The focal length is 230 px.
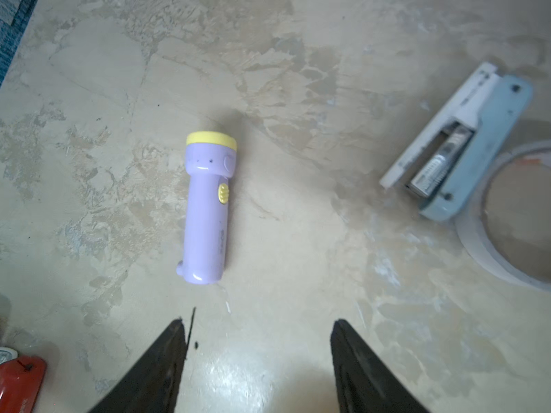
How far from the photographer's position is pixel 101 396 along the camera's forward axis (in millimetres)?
230

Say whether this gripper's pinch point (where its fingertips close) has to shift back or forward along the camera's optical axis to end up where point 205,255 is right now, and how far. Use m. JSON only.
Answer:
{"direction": "forward", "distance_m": 0.097}

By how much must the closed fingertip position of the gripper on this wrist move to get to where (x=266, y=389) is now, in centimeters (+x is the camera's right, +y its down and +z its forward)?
(-0.2, 9.7, 10.6)

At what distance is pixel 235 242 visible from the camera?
22.2 cm

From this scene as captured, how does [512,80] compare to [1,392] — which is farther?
[1,392]

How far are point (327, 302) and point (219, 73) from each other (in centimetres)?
24.2

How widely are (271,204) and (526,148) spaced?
18.1 cm

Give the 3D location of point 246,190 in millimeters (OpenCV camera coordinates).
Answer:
(-29, -14, 226)

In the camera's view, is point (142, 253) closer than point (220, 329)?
No

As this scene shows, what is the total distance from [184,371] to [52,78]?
40.0 centimetres

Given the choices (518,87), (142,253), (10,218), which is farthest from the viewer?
(10,218)

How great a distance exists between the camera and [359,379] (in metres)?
0.07

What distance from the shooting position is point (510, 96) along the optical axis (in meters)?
0.17

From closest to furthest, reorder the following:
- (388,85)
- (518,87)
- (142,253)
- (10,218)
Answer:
(518,87) < (388,85) < (142,253) < (10,218)

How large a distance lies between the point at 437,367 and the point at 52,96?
512mm

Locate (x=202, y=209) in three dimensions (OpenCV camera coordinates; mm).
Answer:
(-63, 2, 196)

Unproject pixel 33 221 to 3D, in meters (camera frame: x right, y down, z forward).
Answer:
(-0.314, 0.018, 0.277)

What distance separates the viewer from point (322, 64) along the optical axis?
22.8 cm

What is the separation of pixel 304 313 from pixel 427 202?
0.12 metres

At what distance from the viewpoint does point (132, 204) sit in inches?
9.86

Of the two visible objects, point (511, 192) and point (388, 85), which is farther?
point (388, 85)

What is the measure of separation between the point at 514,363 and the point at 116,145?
1.328ft

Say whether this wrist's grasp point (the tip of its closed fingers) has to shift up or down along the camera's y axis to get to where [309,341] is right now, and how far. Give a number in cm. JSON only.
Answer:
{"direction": "down", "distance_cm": 5.6}

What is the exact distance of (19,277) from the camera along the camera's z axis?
27.1 centimetres

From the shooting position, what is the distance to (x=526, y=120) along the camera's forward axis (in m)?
0.19

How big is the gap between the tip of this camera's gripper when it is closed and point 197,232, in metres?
0.12

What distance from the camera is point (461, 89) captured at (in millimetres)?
173
